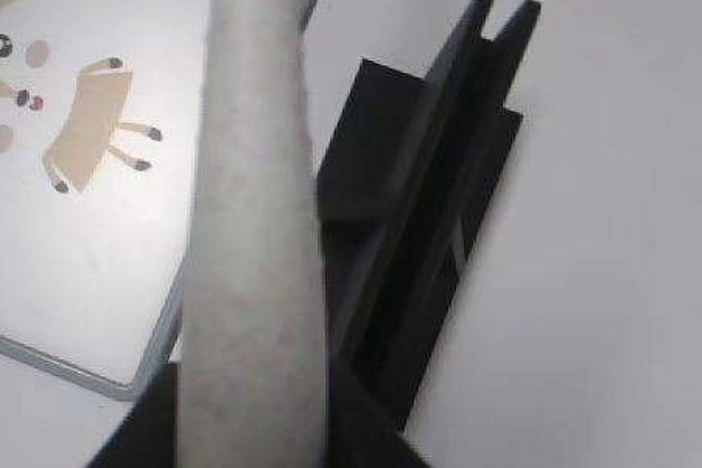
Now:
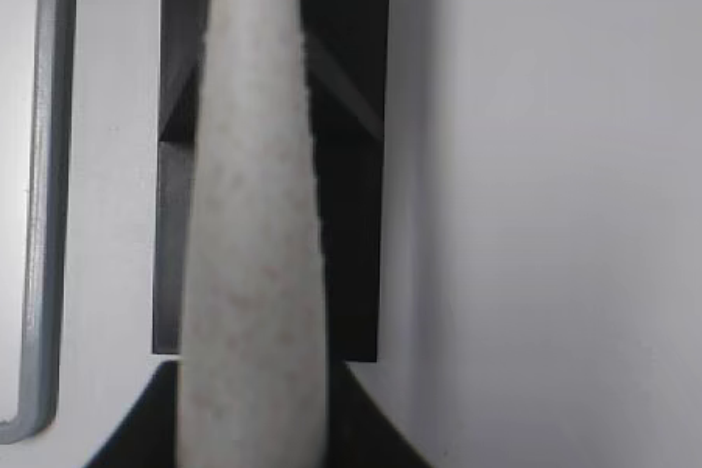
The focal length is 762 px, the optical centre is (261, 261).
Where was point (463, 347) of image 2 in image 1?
[469, 445]
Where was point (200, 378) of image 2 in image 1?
moved
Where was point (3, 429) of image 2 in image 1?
[119, 389]
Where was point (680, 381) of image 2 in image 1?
out of view
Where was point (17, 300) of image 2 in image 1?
[161, 301]
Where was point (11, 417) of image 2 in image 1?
[127, 382]
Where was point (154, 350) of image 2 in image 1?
hidden
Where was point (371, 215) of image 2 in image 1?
[435, 327]
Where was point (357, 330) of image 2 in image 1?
[397, 406]
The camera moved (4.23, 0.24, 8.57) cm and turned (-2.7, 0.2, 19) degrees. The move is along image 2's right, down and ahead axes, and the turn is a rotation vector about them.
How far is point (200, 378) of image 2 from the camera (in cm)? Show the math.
In image 1: it moved, so can't triangulate
Depth ≈ 8.1 cm
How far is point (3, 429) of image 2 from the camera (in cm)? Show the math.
In image 1: (119, 389)
Lens distortion: small
Without the rotation = (119, 389) rotated by (2.7, -0.2, -19) degrees = (161, 392)
Parallax in x = 161 − 3 = 158 px
Pixels from centre = 161 − 261 = -100 px
Depth = (focal length × move right − pixels from centre × move ahead) / parallax = (762 × 4.23 − (-100) × 8.57) / 158 = (3223.26 − (-857)) / 158 = 4080.26 / 158 = 25.8 cm
